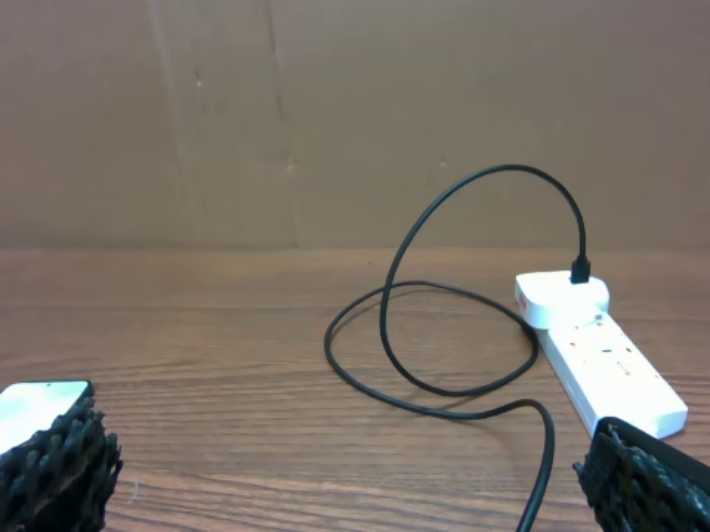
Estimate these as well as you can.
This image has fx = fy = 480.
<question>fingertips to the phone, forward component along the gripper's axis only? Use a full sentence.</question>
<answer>In the gripper's forward direction, the gap from the tips to the phone measures 215 millimetres.</answer>
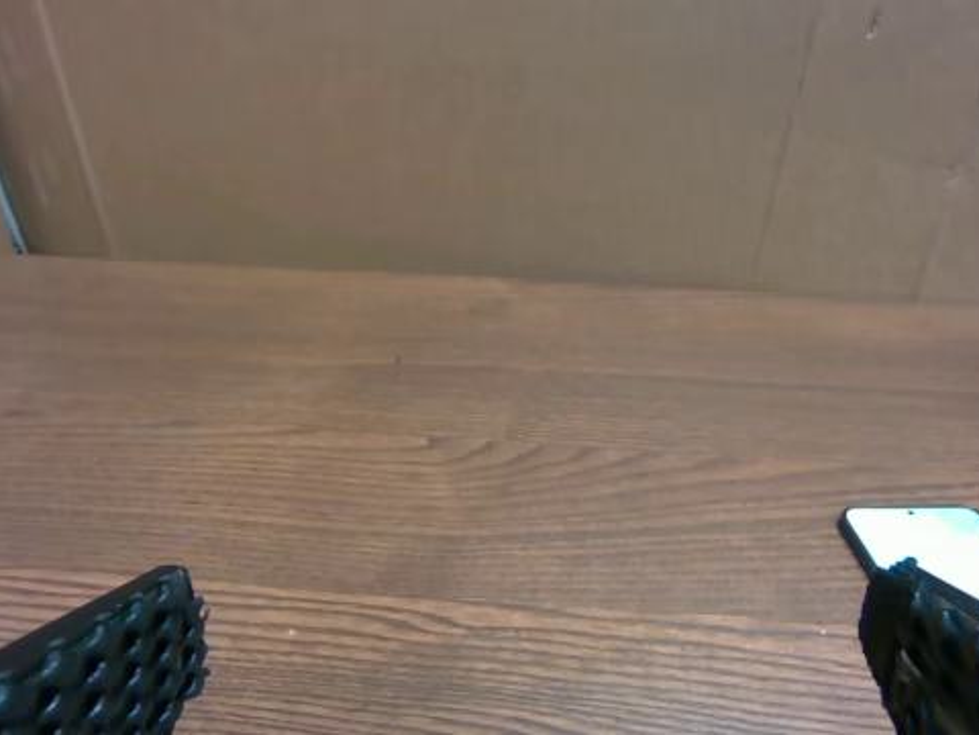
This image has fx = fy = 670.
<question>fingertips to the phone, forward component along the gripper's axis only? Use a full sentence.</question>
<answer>In the gripper's forward direction, the gap from the tips to the phone measures 188 millimetres.</answer>
